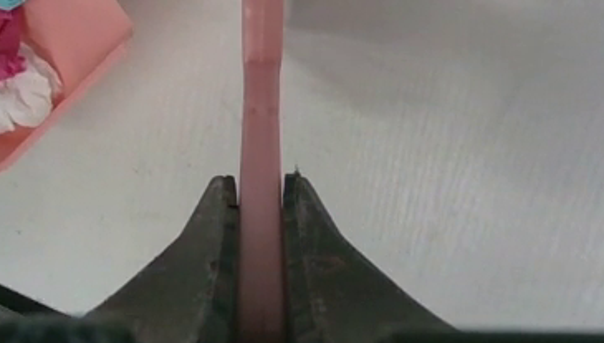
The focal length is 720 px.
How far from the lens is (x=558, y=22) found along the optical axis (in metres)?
0.273

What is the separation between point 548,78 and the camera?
0.921ft

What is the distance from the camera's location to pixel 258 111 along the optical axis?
15.4cm

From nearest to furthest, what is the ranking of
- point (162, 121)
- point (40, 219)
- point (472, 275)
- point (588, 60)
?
point (588, 60), point (472, 275), point (162, 121), point (40, 219)

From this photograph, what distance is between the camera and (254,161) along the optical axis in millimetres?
145

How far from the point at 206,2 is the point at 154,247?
13.6cm

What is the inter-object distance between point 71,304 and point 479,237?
0.784 ft

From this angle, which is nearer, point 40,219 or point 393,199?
point 393,199

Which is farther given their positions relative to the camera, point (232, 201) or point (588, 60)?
point (588, 60)

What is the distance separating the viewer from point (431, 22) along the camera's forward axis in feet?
0.952

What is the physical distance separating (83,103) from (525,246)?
0.227m

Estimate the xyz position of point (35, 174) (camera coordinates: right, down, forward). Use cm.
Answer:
(-15.0, 0.2, 39.7)

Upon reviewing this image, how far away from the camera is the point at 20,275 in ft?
1.400

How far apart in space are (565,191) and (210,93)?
16.2 cm

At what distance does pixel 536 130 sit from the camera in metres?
0.289

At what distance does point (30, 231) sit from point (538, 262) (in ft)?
0.909

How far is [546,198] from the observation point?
11.68 inches

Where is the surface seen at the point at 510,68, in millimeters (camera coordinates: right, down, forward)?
(83, -41, 285)

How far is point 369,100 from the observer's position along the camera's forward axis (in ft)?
1.018

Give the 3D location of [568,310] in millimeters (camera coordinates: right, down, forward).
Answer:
(111, 57, 309)

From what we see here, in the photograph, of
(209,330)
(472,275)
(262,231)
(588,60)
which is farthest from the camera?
(472,275)

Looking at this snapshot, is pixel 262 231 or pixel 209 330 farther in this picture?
pixel 262 231

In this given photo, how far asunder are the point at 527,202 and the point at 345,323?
24.2cm
